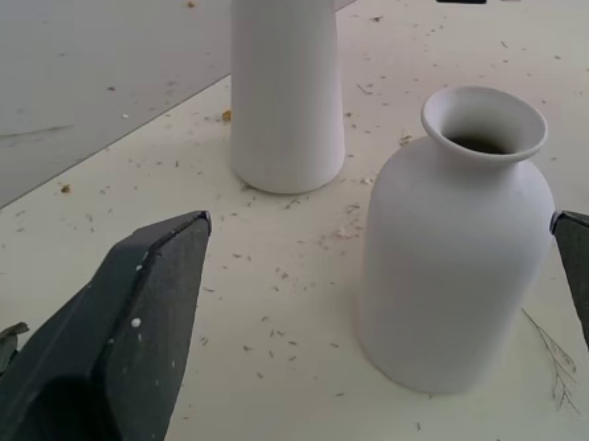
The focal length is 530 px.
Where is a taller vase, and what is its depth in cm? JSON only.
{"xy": [289, 148], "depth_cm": 32.5}
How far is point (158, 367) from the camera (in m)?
0.074
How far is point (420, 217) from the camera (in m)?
0.195
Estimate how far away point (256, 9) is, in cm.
27.1
